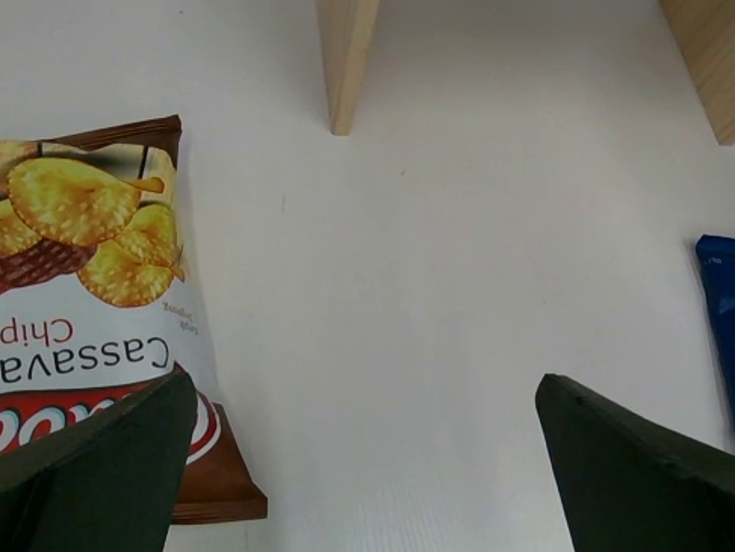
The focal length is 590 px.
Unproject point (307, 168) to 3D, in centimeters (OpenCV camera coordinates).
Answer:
(-4.8, -8.5, 48.0)

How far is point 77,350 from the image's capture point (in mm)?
310

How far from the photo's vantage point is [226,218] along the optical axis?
1.468 feet

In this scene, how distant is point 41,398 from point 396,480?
0.711 ft

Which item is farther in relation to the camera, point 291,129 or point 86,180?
point 291,129

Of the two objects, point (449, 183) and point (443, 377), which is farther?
point (449, 183)

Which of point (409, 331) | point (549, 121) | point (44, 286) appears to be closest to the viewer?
point (44, 286)

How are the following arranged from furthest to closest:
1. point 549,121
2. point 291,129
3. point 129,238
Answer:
point 549,121 → point 291,129 → point 129,238

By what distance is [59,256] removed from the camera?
1.085 ft

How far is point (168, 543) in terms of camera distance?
0.343 meters

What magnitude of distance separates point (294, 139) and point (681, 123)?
38.3 centimetres

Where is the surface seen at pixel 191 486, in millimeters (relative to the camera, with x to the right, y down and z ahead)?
(-96, 115, 316)

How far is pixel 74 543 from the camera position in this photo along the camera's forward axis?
8.8cm

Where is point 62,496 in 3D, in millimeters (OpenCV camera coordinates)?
(-45, 33, 85)

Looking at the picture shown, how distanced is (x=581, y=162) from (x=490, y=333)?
200mm

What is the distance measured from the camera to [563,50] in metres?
0.598

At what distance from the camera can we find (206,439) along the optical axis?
12.76 inches

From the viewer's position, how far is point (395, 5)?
1.913ft

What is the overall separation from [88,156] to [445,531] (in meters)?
0.327

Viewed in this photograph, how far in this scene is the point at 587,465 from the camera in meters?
0.117

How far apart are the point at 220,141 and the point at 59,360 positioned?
0.233 meters

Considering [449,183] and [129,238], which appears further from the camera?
[449,183]
